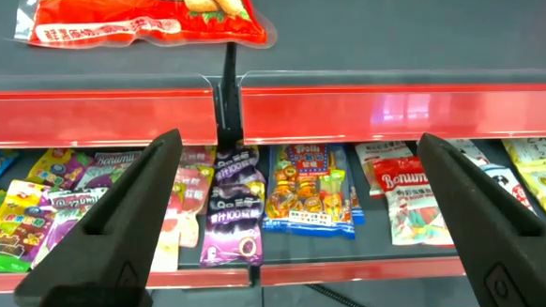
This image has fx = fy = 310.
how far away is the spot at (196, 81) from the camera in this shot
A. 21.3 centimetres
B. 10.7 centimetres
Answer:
A.
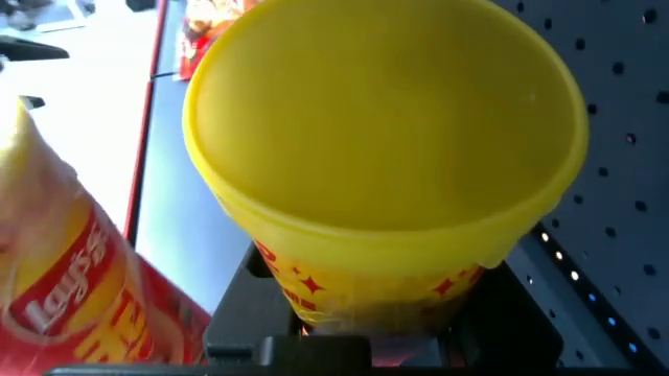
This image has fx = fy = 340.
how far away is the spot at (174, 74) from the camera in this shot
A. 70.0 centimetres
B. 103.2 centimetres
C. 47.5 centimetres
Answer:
C.
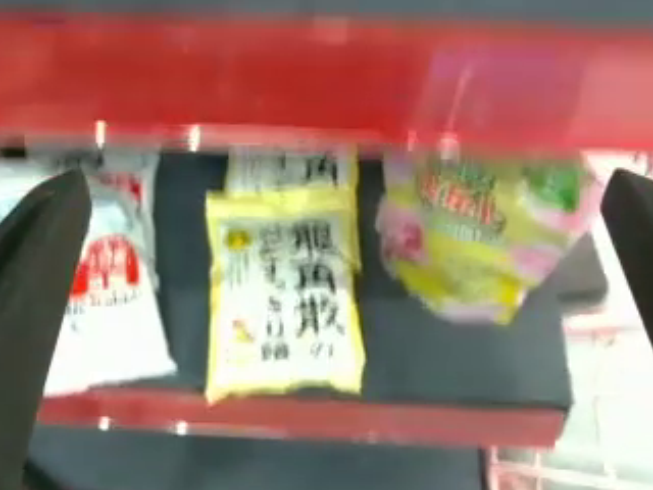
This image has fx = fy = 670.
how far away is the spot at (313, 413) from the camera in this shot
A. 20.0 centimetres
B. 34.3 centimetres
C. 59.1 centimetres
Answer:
C.
